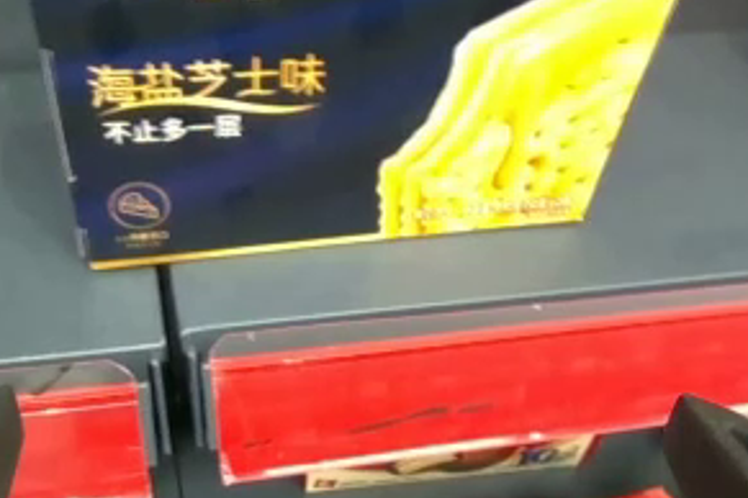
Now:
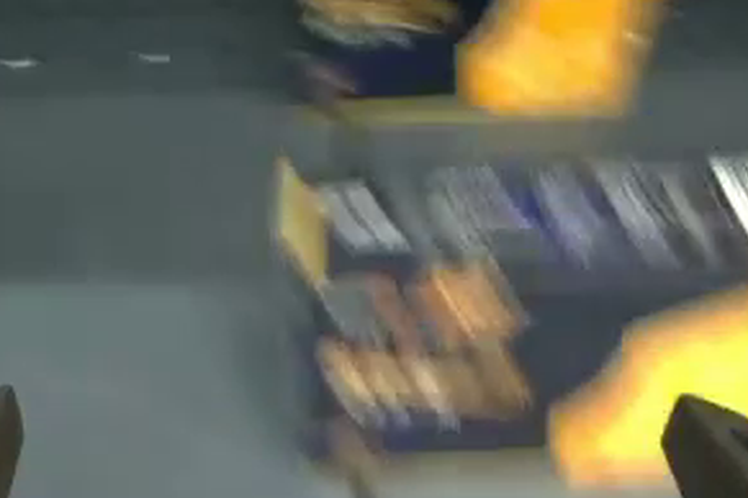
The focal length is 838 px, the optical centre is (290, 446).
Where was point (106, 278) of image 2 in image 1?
out of view
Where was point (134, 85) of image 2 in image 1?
out of view
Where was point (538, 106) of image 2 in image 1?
out of view
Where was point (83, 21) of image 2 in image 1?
out of view
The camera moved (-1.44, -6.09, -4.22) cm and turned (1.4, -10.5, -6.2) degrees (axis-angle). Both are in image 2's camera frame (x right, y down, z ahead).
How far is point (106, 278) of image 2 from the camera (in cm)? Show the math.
In image 1: out of view, so can't triangulate
Depth ≈ 35.8 cm
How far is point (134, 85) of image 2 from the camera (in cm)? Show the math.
In image 1: out of view, so can't triangulate
Depth ≈ 43.4 cm
